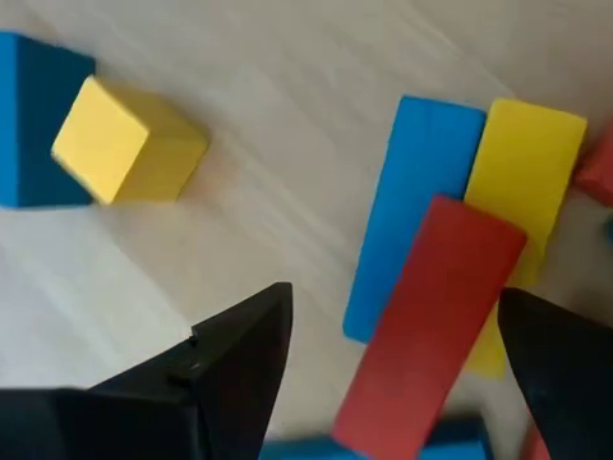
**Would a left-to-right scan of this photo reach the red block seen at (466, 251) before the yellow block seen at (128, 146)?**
No

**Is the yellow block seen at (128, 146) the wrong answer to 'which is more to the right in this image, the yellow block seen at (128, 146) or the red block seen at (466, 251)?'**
Yes

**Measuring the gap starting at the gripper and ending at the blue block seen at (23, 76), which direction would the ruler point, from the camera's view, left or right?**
Left

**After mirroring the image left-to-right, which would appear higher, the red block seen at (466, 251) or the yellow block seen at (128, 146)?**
The yellow block

